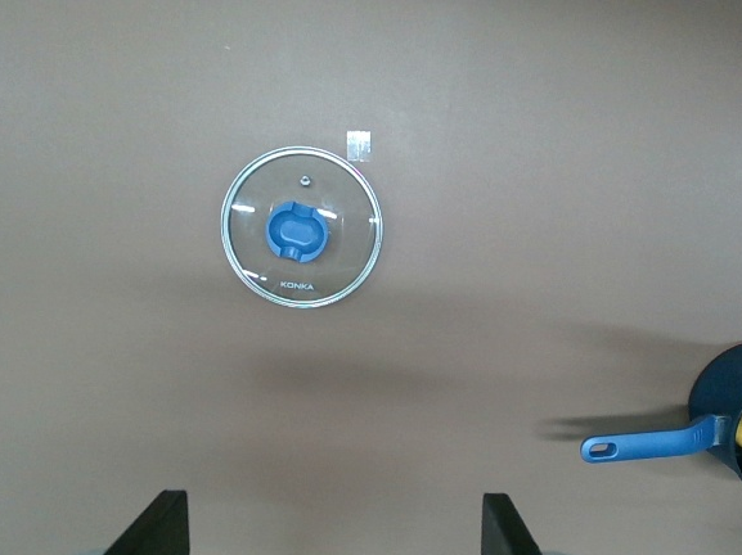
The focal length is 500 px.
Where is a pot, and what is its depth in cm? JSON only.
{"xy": [725, 386], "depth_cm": 55.6}
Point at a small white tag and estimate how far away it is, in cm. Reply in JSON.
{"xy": [359, 147], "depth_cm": 52.4}
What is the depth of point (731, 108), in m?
0.527
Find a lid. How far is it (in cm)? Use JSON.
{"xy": [300, 230], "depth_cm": 48.2}
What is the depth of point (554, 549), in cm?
64.4
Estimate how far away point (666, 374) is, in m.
0.594
